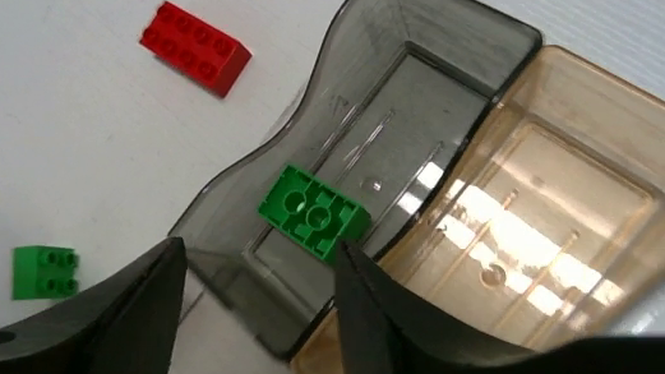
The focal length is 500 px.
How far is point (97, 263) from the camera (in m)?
0.315
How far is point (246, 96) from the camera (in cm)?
29.8
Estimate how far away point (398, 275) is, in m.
0.247
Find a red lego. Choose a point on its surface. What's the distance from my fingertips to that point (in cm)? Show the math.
Where the fingertips would meet: pixel (258, 250), depth ≈ 14.9 cm
Red lego: pixel (212, 59), depth ≈ 28.8 cm
Ahead = object depth - fingertip depth = 28.8 - 14.9 = 13.9 cm
Right of the fingertips ≈ -3.3 cm
Down from the fingertips ≈ -9.5 cm
Straight-line distance = √(ahead² + right² + down²) = √(13.9² + (-3.3)² + (-9.5)²) = 17.2 cm
